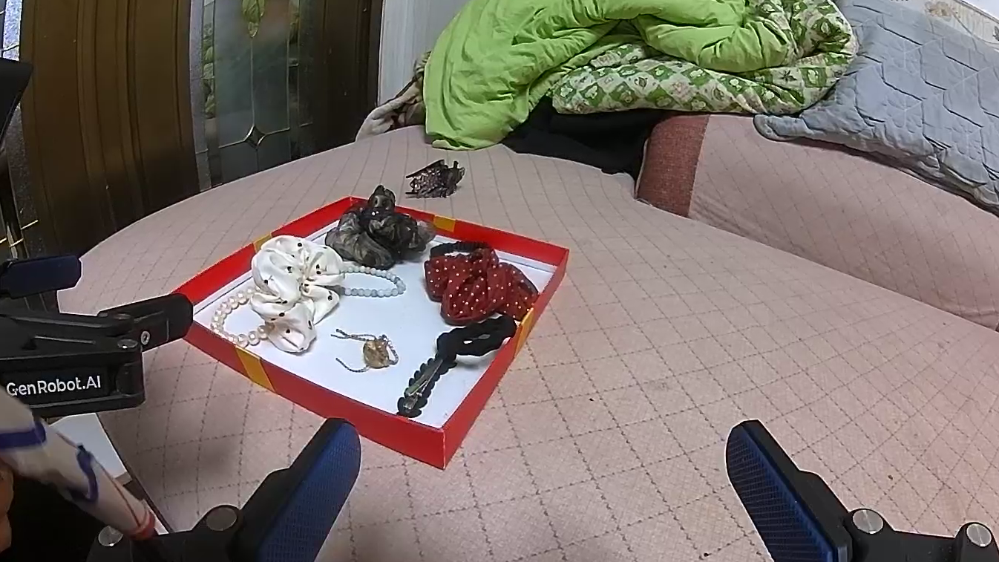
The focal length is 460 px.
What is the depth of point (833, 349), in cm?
39.8
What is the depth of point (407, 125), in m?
0.952
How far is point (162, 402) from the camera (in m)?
0.230
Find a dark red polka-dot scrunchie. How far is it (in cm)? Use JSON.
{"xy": [467, 277], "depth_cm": 34.5}
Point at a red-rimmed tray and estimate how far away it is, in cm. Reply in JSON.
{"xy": [430, 441], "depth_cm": 22.5}
